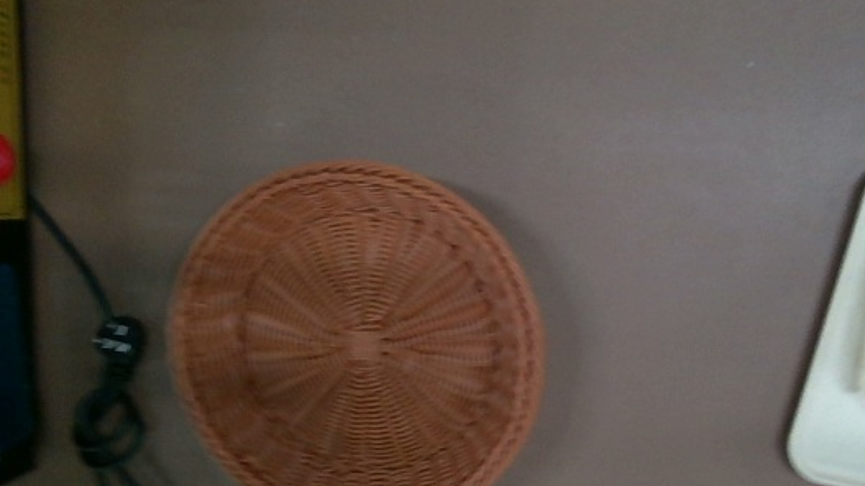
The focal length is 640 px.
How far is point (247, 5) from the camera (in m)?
0.503
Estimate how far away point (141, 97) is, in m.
0.522
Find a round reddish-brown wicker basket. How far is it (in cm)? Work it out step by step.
Position in the image: (358, 329)
Edge pixels: (197, 427), (518, 266)
Apparent size = √((518 - 197)² + (427 - 266)²) = 359 px
Real size ≈ 29.0 cm
Depth = focal length · real size / apparent size = 640 · 29.0 / 359 = 51.7 cm
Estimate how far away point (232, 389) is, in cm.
53.1
